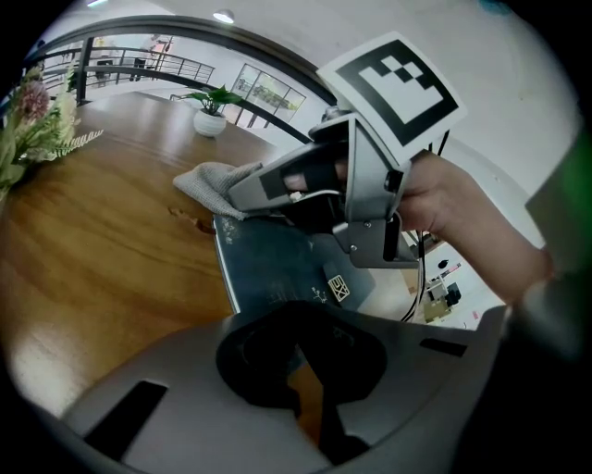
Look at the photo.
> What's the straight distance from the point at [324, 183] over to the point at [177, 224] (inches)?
5.1in
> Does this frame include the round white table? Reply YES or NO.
NO
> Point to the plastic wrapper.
plastic wrapper not visible
